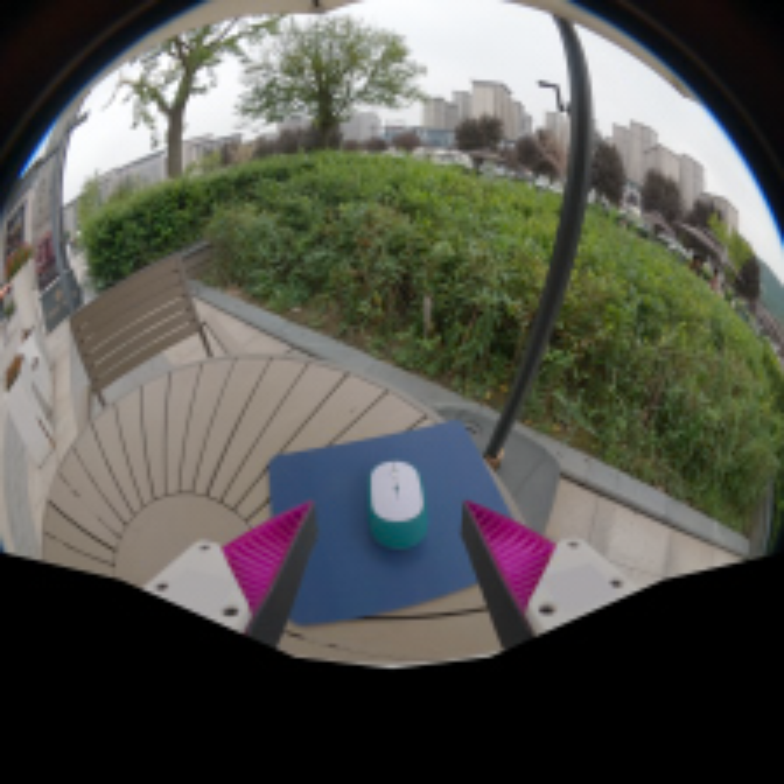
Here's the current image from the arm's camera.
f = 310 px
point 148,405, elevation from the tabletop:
0.0 inches
